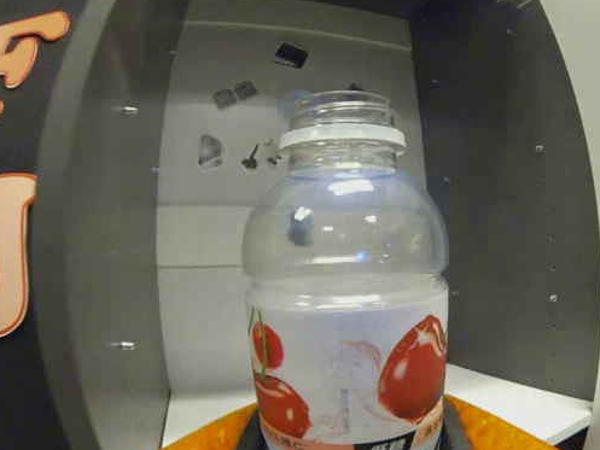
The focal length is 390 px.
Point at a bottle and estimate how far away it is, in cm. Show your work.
Position in the image: (344, 228)
Endpoints: (248, 326), (446, 326)
Span in the image = 446 - 248 = 198 px
Physical span ~ 5.4 cm
Distance from the camera = focal length * physical span / span in the image = 390 * 5.4 / 198 = 10.6 cm
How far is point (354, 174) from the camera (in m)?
0.11
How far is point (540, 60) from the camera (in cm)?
32.3
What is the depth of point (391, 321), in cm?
9.2
